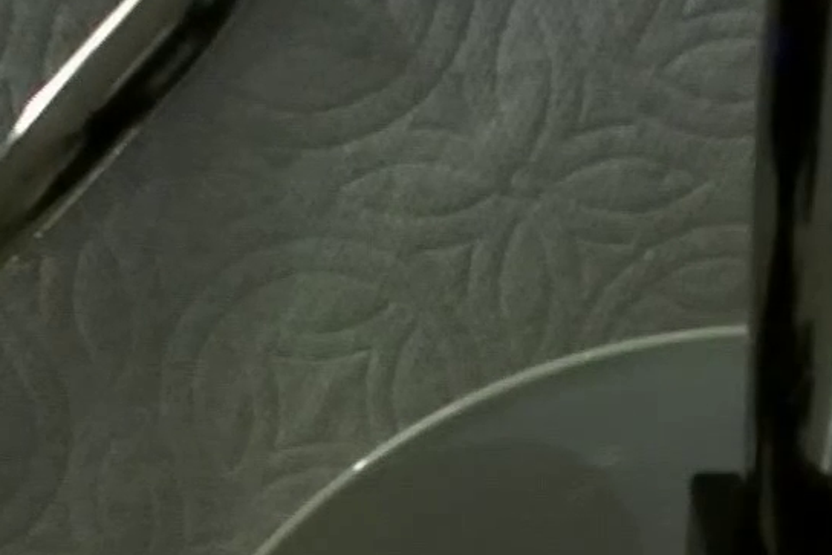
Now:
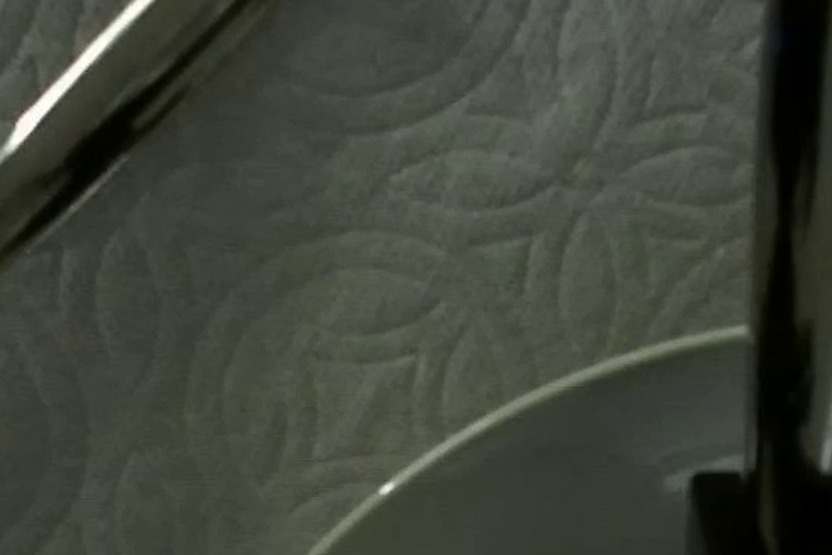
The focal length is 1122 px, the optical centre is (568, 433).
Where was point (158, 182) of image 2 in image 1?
[126, 195]
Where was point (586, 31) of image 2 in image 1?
[522, 50]
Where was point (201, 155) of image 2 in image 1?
[165, 169]
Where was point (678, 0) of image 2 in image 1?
[608, 20]
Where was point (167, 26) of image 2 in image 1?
[130, 52]
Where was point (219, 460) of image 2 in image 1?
[191, 446]
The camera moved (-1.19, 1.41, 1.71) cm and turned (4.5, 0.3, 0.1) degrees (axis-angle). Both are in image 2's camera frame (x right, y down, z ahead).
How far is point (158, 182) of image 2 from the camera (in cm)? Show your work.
Same point in image 1: (126, 195)
Lens distortion: small
Corrected for the turn = (126, 195) rotated by (-4.5, -0.3, -0.1) degrees = (125, 286)
Parallax in y = 286 - 182 = 104 px
Pixels from centre = 286 - 433 = -147 px
Depth = (focal length * move down - pixels from centre * move ahead) / parallax = (1122 * 1.41 - (-147) * 1.71) / 104 = (1582.02 - (-251.37)) / 104 = 1833.39 / 104 = 17.6 cm
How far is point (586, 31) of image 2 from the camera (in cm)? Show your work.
Same point in image 1: (522, 50)
Lens distortion: small
Corrected for the turn = (522, 50) rotated by (-4.5, -0.3, -0.1) degrees = (517, 146)
Parallax in y = 146 - 31 = 115 px
Pixels from centre = 146 - 433 = -287 px
Depth = (focal length * move down - pixels from centre * move ahead) / parallax = (1122 * 1.41 - (-287) * 1.71) / 115 = (1582.02 - (-490.77)) / 115 = 2072.79 / 115 = 18.0 cm
